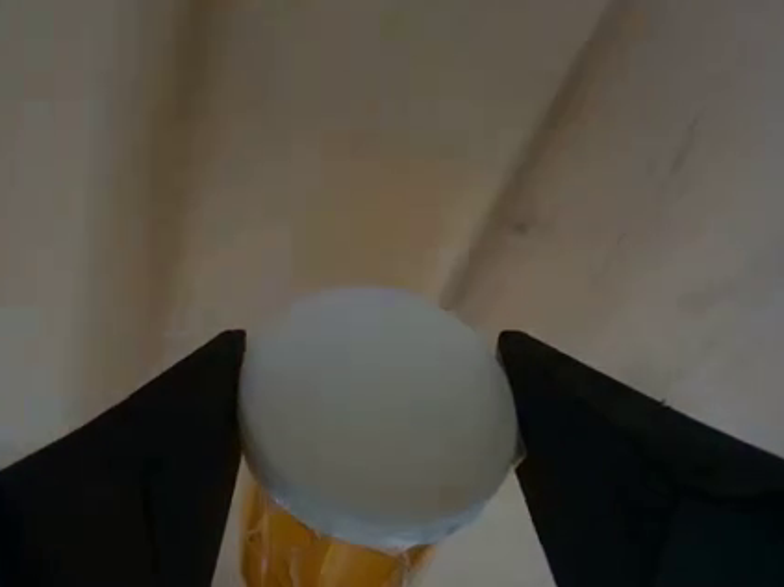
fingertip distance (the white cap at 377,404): 2cm
